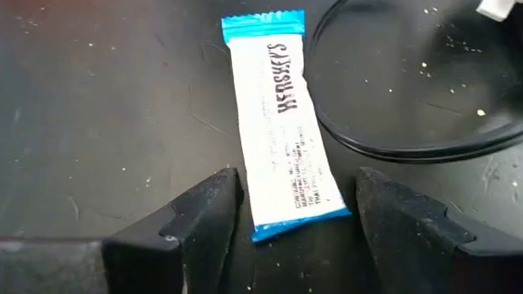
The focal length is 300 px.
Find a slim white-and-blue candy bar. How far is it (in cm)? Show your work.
Location: (278, 127)
Edge pixels: (270, 12), (301, 224)
Apparent size = √((301 − 270)² + (224 − 12)²) = 214 px
True size ≈ 7.9 cm
Depth = focal length × true size / apparent size = 300 × 7.9 / 214 = 11.1 cm
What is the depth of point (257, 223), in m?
0.096
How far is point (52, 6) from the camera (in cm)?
13.2
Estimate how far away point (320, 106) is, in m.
0.119
